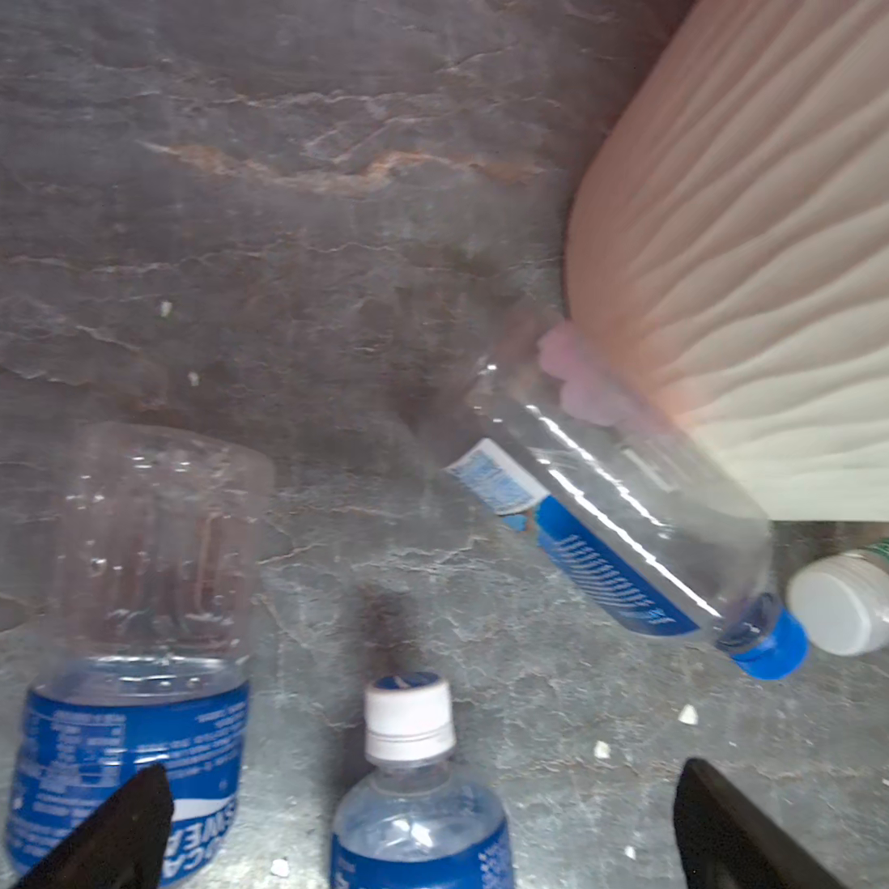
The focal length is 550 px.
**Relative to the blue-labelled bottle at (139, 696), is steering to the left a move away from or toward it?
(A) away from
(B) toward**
B

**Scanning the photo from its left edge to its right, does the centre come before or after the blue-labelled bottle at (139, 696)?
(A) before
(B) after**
B

